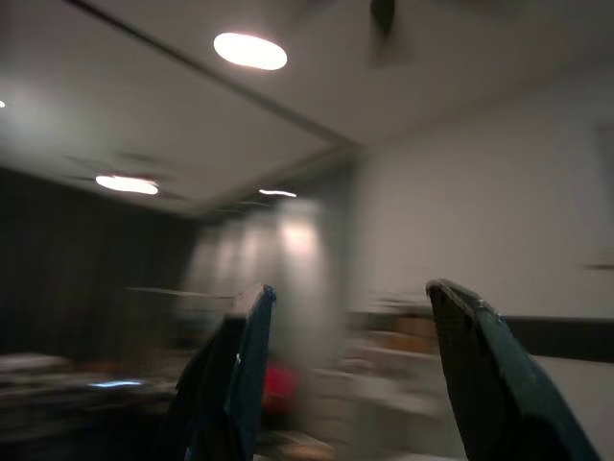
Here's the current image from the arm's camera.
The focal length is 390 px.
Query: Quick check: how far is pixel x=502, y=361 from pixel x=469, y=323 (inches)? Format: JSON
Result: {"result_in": 0.4}
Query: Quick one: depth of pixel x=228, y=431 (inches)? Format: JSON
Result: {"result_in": 2.6}
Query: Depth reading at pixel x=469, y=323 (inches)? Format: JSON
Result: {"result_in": 3.1}
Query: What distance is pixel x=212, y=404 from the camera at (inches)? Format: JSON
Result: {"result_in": 2.6}
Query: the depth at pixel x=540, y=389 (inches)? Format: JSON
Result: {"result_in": 2.6}
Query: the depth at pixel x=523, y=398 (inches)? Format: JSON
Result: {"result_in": 2.5}
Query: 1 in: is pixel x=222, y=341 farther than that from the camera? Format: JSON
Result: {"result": true}
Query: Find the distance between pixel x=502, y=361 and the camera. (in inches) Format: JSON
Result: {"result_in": 2.8}
